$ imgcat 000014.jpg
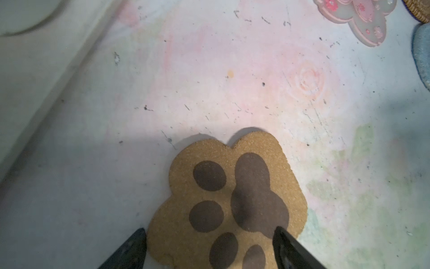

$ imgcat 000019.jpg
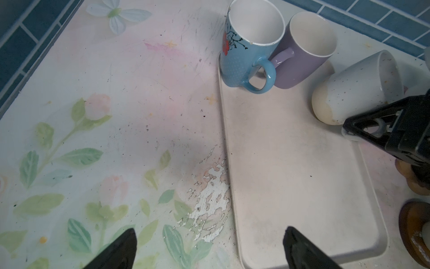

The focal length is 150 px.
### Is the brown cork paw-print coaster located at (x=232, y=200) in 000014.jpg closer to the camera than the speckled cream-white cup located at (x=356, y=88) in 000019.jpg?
yes

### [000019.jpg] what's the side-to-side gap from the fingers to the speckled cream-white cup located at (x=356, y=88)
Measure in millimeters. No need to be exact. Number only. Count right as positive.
219

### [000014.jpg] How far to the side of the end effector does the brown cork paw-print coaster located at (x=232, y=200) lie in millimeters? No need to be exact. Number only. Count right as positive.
16

